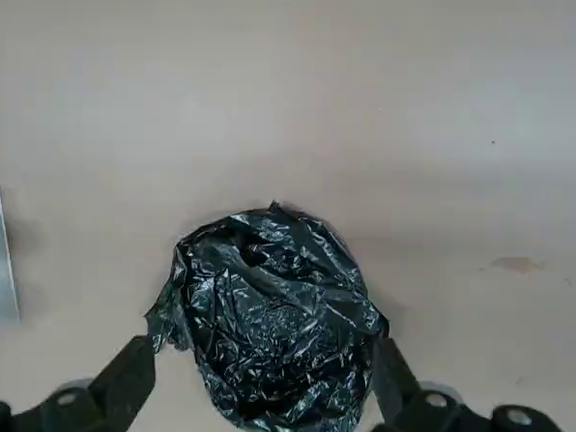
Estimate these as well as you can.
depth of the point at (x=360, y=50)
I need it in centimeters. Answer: Maybe 52.9cm.
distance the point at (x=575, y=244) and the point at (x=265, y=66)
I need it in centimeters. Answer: I'd say 53.9cm.
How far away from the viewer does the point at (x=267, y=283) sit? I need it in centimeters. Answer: Estimated at 49.3cm.
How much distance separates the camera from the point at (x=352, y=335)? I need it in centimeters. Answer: Around 59.1cm.
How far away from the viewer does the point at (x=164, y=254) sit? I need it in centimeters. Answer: It's about 58.7cm away.
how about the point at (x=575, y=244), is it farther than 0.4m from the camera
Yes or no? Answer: Yes.
